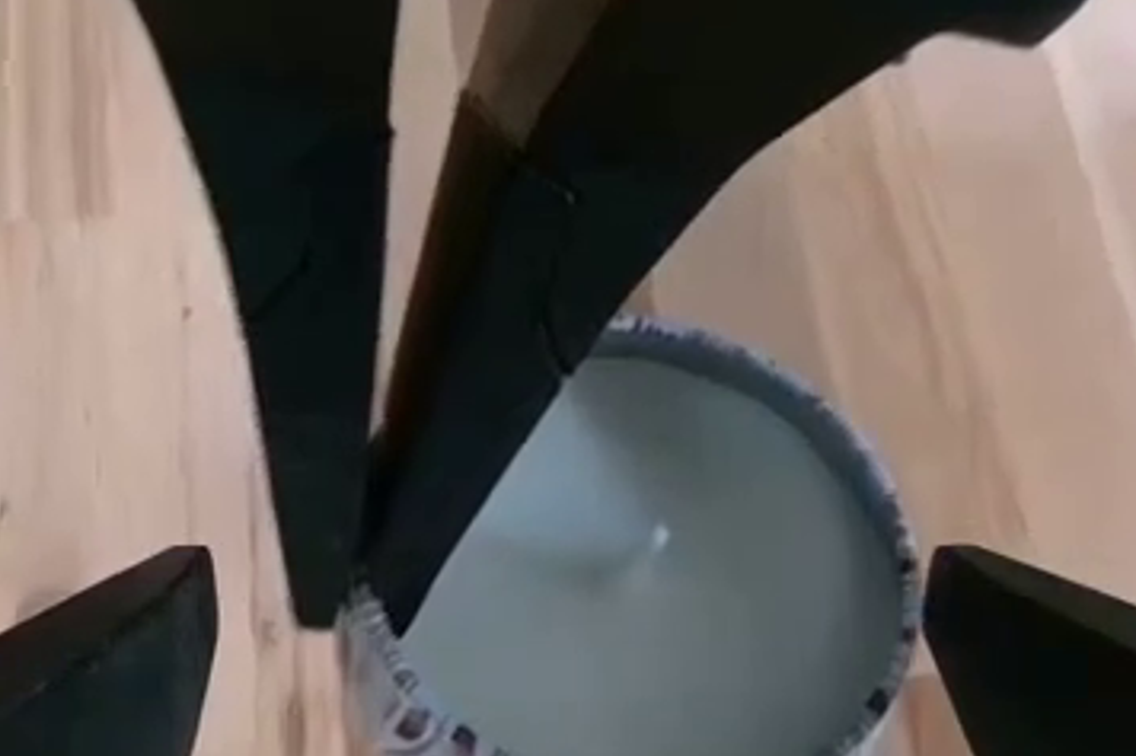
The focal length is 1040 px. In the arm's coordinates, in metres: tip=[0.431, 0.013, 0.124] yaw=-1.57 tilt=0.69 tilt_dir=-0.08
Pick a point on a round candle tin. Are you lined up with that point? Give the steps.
Round candle tin: pixel (652, 614)
Where the gripper would land if it went straight down: (597, 583)
Error right in the image ≈ 0.004 m
Error up in the image ≈ -0.003 m
Image right, in the arm's axes = (cos(yaw), sin(yaw)) = (cos(-1.57), sin(-1.57)) = (0.001, -1.000)
Image up, in the arm's axes = (-sin(yaw), cos(yaw)) = (1.000, 0.001)
Move = error right * image right + error up * image up = 0.004 * (0.001, -1.000) + (-0.003) * (1.000, 0.001) = (-0.003, -0.004) m
Goal = tip + move = (0.431, 0.013) + (-0.003, -0.004) = (0.428, 0.009) m
Distance to move = sqrt((-0.003)^2 + (-0.004)^2) = 0.005 m
Lined up (within 0.02 m)? 0.005 < 0.02, so yes
